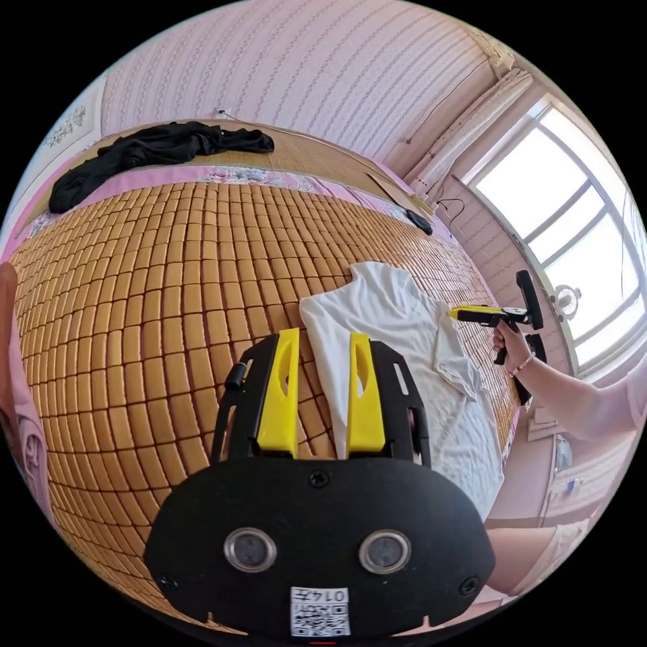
Please determine whether the point at column 285, row 273 is closer to the camera than the point at column 180, row 407. Reply YES or NO.
Answer:
NO.
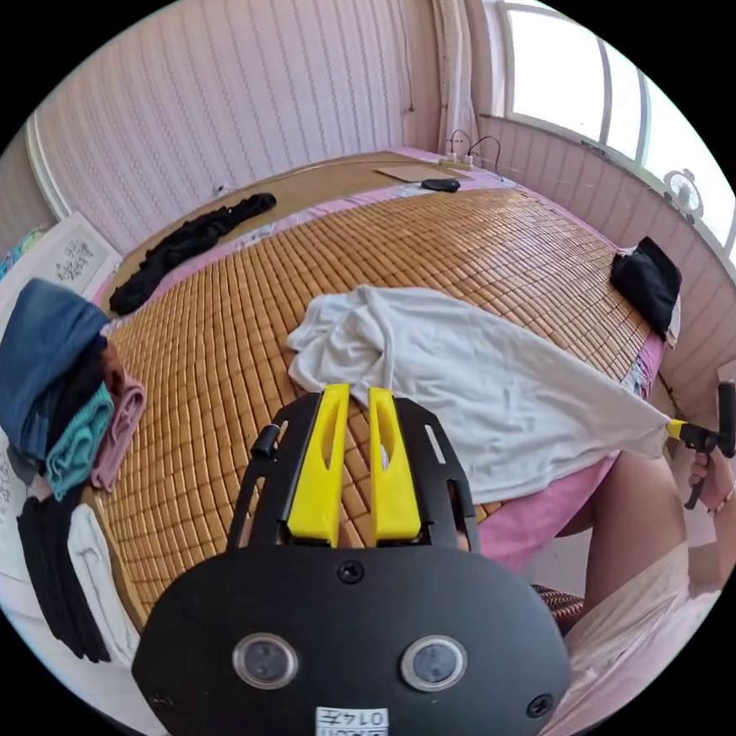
Please determine whether the point at column 321, row 267 is closer to the camera than the point at column 245, row 398. Reply YES or NO.
Answer:
NO.
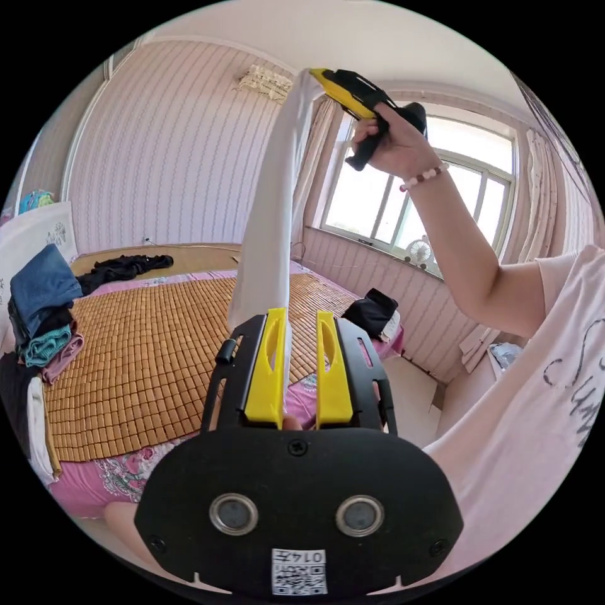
Please determine whether the point at column 181, row 194 is closer to the camera than the point at column 170, row 292. Reply YES or NO.
Answer:
NO.
